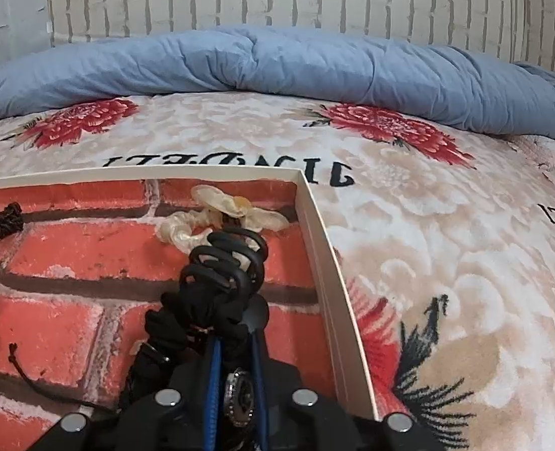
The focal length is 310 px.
Figure out whether point 60,168 or point 11,298 is nearer the camera.
Point 11,298.
How far does the camera sit from point 301,250, in centimetres?
~21.4 centimeters.
Estimate the real-world distance between point 71,188 and point 121,384. Use centimetres.
~18.6 centimeters.
Which would the camera see as farther away: point 136,325 or point 121,384?
Point 136,325.
Point 297,417 or point 71,188, farther from camera?
Point 71,188.
